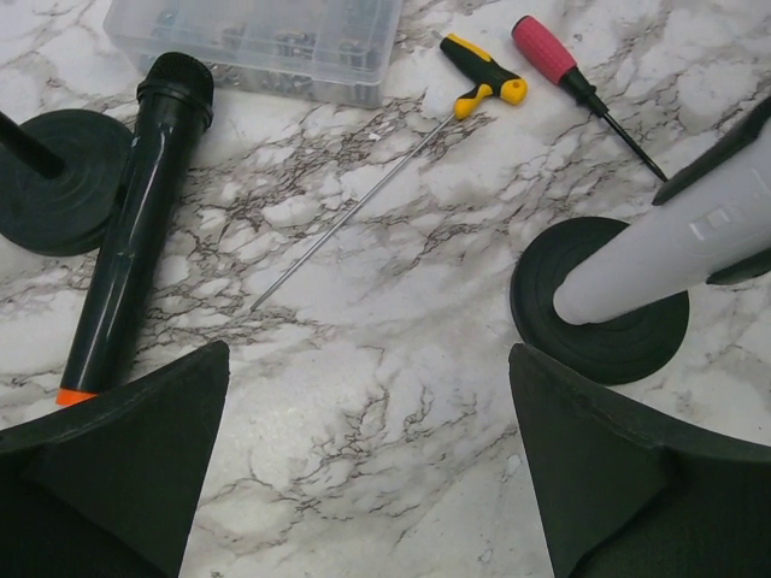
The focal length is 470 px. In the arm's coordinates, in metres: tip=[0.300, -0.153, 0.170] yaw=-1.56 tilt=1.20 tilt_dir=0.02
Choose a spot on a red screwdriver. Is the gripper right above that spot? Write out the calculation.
Red screwdriver: at (542, 48)
Going straight down, the gripper lands at: (382, 404)
Offset right in the picture ≈ 0.119 m
Offset up in the picture ≈ 0.255 m
Picture right, in the arm's axes = (cos(yaw), sin(yaw)) = (cos(-1.56), sin(-1.56)) = (0.011, -1.000)
Picture up, in the arm's axes = (-sin(yaw), cos(yaw)) = (1.000, 0.011)
Move = offset right · picture right + offset up · picture up = 0.119 · (0.011, -1.000) + 0.255 · (1.000, 0.011) = (0.256, -0.116) m
Goal = tip + move = (0.300, -0.153) + (0.256, -0.116) = (0.556, -0.269) m
Distance to move = √(0.256² + (-0.116)²) = 0.281 m
Lined up (within 0.02 m)? 0.281 ≥ 0.02, so no
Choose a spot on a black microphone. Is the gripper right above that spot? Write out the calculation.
Black microphone: at (175, 95)
Going straight down, the gripper lands at: (382, 404)
Offset right in the picture ≈ -0.137 m
Offset up in the picture ≈ 0.193 m
Picture right, in the arm's axes = (cos(yaw), sin(yaw)) = (cos(-1.56), sin(-1.56)) = (0.011, -1.000)
Picture up, in the arm's axes = (-sin(yaw), cos(yaw)) = (1.000, 0.011)
Move = offset right · picture right + offset up · picture up = -0.137 · (0.011, -1.000) + 0.193 · (1.000, 0.011) = (0.191, 0.139) m
Goal = tip + move = (0.300, -0.153) + (0.191, 0.139) = (0.491, -0.014) m
Distance to move = √(0.191² + 0.139²) = 0.236 m
Lined up (within 0.02 m)? 0.236 ≥ 0.02, so no
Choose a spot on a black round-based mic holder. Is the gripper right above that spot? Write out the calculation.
Black round-based mic holder: at (57, 205)
Going straight down, the gripper lands at: (382, 404)
Offset right in the picture ≈ -0.219 m
Offset up in the picture ≈ 0.127 m
Picture right, in the arm's axes = (cos(yaw), sin(yaw)) = (cos(-1.56), sin(-1.56)) = (0.011, -1.000)
Picture up, in the arm's axes = (-sin(yaw), cos(yaw)) = (1.000, 0.011)
Move = offset right · picture right + offset up · picture up = -0.219 · (0.011, -1.000) + 0.127 · (1.000, 0.011) = (0.125, 0.220) m
Goal = tip + move = (0.300, -0.153) + (0.125, 0.220) = (0.425, 0.067) m
Distance to move = √(0.125² + 0.220²) = 0.253 m
Lined up (within 0.02 m)? 0.253 ≥ 0.02, so no
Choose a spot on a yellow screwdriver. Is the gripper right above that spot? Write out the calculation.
Yellow screwdriver: at (494, 81)
Going straight down, the gripper lands at: (382, 404)
Offset right in the picture ≈ 0.082 m
Offset up in the picture ≈ 0.230 m
Picture right, in the arm's axes = (cos(yaw), sin(yaw)) = (cos(-1.56), sin(-1.56)) = (0.011, -1.000)
Picture up, in the arm's axes = (-sin(yaw), cos(yaw)) = (1.000, 0.011)
Move = offset right · picture right + offset up · picture up = 0.082 · (0.011, -1.000) + 0.230 · (1.000, 0.011) = (0.231, -0.079) m
Goal = tip + move = (0.300, -0.153) + (0.231, -0.079) = (0.531, -0.232) m
Distance to move = √(0.231² + (-0.079)²) = 0.244 m
Lined up (within 0.02 m)? 0.244 ≥ 0.02, so no
